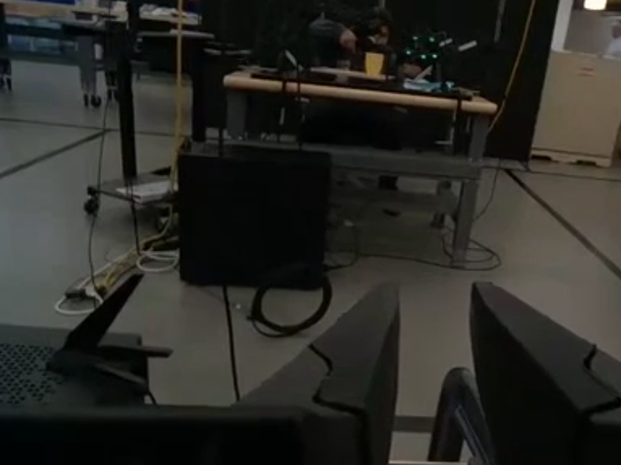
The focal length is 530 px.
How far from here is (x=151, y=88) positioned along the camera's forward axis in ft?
17.98

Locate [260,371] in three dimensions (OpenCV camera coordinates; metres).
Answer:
(-0.154, 0.448, 1.742)

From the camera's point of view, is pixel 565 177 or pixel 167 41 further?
pixel 565 177

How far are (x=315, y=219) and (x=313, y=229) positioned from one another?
0.04 m

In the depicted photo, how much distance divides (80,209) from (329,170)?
54.41 inches

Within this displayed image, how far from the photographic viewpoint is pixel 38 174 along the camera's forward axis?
10.754 ft

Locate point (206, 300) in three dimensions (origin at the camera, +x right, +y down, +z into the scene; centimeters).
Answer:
(-39.2, 26.4, 213.3)

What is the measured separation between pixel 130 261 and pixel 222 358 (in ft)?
2.52

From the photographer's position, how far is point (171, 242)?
2.53 meters

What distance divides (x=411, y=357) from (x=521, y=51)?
12.618 feet

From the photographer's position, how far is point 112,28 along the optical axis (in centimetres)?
241.3

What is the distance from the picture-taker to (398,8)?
457.4cm

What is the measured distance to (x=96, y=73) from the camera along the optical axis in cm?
531.4

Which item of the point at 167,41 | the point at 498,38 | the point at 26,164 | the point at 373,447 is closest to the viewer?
the point at 373,447

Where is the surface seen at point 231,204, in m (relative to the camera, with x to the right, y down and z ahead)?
(-0.309, -0.112, 2.182)

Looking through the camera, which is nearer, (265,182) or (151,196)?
(265,182)

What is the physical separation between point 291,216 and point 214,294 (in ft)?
1.42

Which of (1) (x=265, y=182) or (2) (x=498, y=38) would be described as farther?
(2) (x=498, y=38)

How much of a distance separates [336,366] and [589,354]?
0.04 m

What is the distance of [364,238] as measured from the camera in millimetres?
3009

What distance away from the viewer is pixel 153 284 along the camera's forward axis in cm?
222.0

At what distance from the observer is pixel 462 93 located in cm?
249.2

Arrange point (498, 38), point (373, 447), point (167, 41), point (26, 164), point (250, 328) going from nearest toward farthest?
point (373, 447), point (250, 328), point (167, 41), point (26, 164), point (498, 38)
